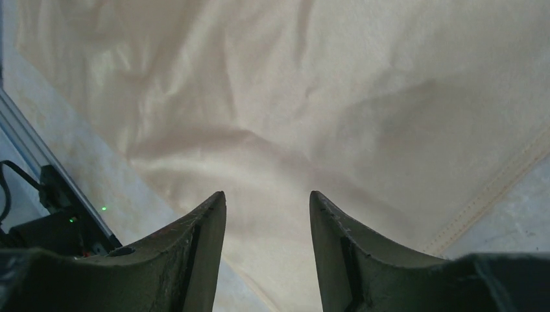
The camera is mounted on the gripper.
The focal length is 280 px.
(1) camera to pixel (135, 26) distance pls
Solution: About 23.6 cm
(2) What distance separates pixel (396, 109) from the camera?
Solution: About 14.6 cm
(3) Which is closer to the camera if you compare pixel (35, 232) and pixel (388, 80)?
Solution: Pixel (388, 80)
